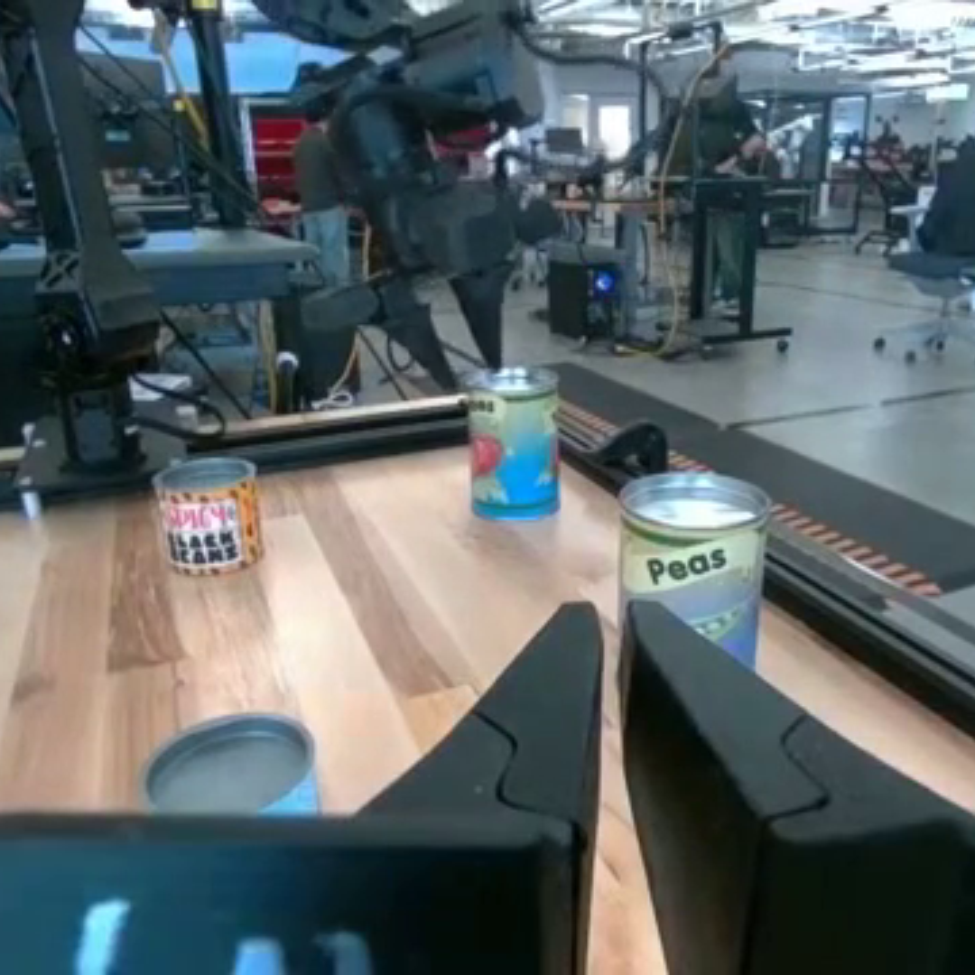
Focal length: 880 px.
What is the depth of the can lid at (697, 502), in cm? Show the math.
Physical size ≈ 6.6 cm
Edge pixels: (621, 502), (767, 502)
Apparent size = 767 − 621 = 146 px
Depth = focal length × physical size ÷ apparent size = 880 × 6.6 ÷ 146 = 39.8 cm
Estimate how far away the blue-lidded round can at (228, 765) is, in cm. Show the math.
Physical size ≈ 6.5 cm
Edge pixels: (147, 765), (312, 765)
Apparent size = 312 − 147 = 165 px
Depth = focal length × physical size ÷ apparent size = 880 × 6.5 ÷ 165 = 34.7 cm
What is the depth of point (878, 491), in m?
2.905
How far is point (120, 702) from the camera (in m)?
0.432
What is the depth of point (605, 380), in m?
4.317
